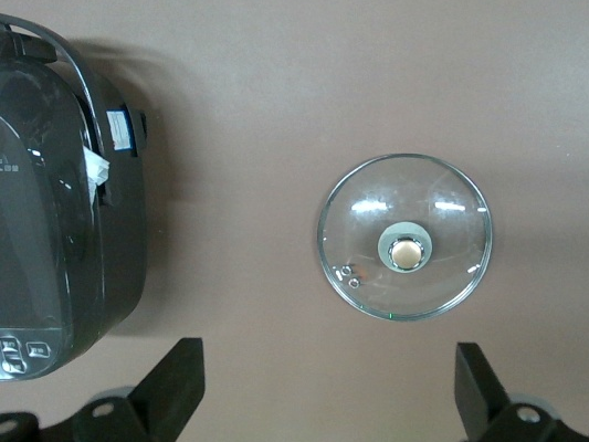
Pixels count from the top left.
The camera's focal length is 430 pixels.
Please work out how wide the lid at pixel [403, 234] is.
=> roughly 23.8 centimeters
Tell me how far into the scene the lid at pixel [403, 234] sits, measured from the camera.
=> It's 55.5 centimeters away.
